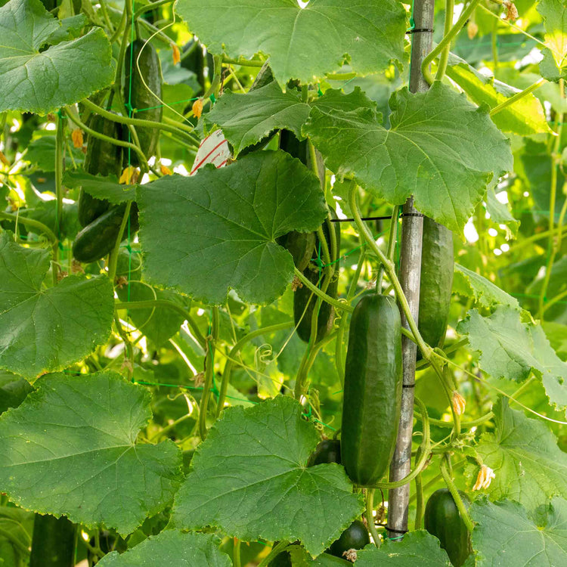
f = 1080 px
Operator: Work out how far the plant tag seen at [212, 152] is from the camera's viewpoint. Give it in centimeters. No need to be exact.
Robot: 105 centimeters
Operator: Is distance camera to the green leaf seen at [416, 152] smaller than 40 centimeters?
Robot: No
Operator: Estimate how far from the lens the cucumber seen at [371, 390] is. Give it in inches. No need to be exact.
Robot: 37 inches
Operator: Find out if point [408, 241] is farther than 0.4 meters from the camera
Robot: Yes
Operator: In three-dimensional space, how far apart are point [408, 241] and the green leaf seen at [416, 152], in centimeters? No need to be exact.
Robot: 12 centimeters
